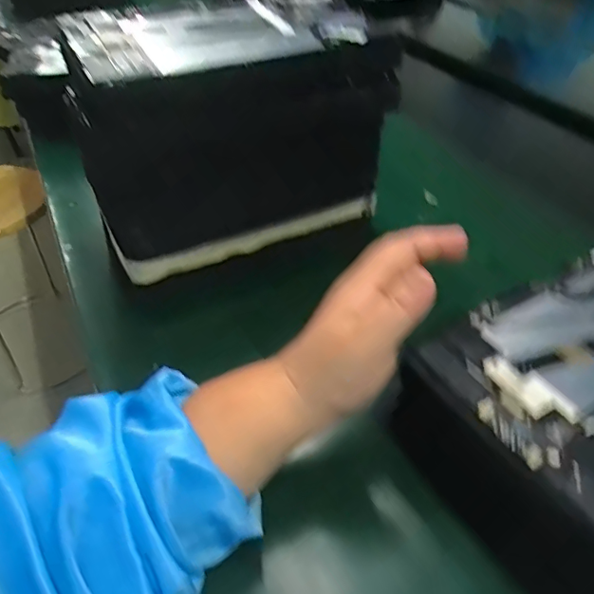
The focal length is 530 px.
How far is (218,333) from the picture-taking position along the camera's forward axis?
515 mm

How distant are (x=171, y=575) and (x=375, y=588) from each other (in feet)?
0.47

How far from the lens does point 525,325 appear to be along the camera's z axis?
12.69 inches

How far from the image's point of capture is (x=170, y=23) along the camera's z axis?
1.443 feet

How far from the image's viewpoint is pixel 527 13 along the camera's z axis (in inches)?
65.39

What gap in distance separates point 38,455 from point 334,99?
1.118 feet

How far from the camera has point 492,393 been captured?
0.925 feet

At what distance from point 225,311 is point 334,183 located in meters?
0.16

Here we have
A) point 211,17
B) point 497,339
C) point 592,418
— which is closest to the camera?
point 592,418

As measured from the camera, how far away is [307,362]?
0.925ft

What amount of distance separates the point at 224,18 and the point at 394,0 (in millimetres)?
1174

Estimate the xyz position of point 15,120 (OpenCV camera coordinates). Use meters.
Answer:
(-0.752, -0.473, 1.389)

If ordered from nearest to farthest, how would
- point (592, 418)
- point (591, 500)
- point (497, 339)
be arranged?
point (591, 500) → point (592, 418) → point (497, 339)

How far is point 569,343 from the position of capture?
313 millimetres

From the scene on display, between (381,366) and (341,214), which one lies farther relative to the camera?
(341,214)

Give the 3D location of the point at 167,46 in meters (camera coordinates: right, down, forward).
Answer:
(-0.099, -0.192, 0.399)

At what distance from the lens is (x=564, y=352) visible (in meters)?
0.31

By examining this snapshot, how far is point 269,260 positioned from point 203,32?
0.661 ft

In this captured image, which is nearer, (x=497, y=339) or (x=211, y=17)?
(x=497, y=339)

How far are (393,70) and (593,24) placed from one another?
4.503 ft

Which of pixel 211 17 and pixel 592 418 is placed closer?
pixel 592 418

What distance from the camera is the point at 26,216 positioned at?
3.346 ft

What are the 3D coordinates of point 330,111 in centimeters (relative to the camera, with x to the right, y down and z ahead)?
(2.9, -15.9, 44.9)
